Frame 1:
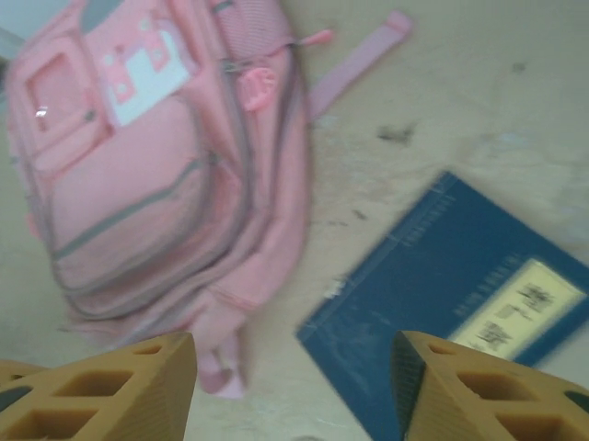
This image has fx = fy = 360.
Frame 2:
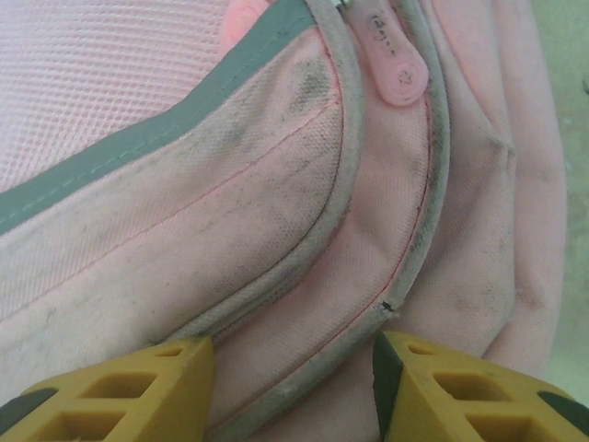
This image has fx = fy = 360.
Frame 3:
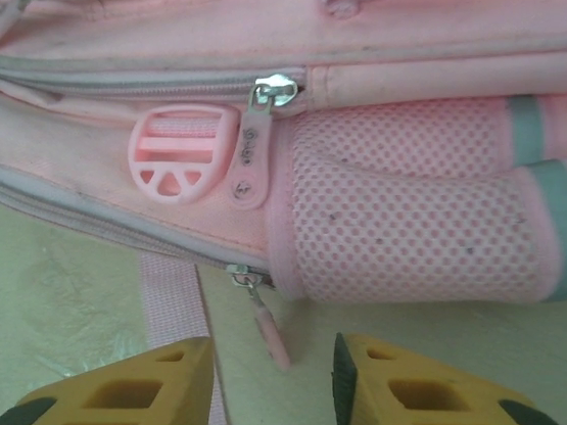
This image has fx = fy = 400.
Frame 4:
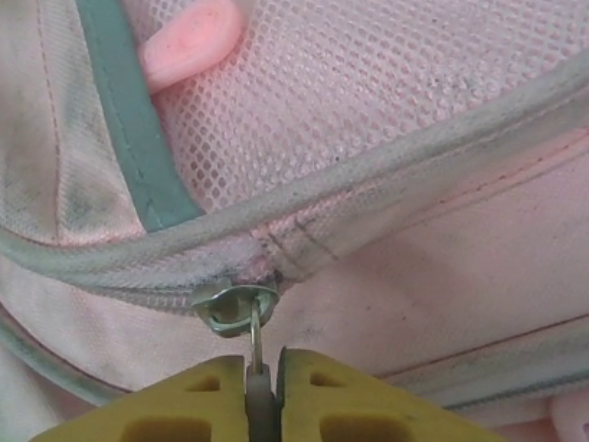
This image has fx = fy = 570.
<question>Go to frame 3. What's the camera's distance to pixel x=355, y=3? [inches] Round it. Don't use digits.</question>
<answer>five inches</answer>
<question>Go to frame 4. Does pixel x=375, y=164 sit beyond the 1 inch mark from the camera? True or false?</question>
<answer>true</answer>
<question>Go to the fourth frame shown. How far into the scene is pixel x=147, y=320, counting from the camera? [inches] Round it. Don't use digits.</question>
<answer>four inches</answer>
